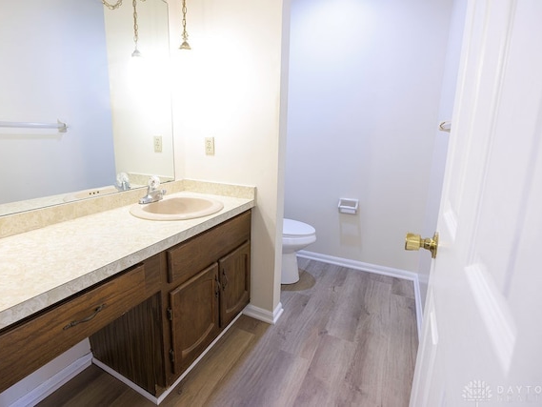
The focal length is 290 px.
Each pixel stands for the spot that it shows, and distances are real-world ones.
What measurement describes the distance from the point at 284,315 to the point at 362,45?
2139mm

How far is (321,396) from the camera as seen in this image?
55.4 inches

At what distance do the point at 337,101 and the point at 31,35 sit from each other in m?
2.02

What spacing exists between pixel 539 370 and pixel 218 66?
1855 mm

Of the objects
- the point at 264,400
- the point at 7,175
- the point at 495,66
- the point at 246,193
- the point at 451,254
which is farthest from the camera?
the point at 246,193

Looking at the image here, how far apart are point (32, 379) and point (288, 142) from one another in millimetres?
2321

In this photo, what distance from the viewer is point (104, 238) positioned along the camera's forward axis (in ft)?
3.72

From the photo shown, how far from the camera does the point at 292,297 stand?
7.30 feet

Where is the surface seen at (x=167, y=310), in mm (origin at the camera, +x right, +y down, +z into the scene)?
(-449, 461, 1266)

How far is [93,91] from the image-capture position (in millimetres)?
1420

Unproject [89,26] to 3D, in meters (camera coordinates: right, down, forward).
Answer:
(-0.84, -0.82, 1.36)

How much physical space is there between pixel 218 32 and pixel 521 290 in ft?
6.10

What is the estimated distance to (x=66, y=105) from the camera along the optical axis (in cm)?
131

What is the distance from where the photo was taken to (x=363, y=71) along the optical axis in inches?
92.7

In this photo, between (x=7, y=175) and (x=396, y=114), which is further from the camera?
(x=396, y=114)

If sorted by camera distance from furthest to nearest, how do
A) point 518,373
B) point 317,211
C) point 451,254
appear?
point 317,211 → point 451,254 → point 518,373

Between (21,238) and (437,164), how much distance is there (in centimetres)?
215

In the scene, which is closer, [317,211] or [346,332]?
[346,332]

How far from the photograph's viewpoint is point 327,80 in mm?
2487

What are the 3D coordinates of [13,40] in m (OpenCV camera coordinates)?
(-0.97, -0.62, 1.10)

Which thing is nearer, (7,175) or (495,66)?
(495,66)

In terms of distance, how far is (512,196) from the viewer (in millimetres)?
328

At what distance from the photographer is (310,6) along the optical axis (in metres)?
2.43
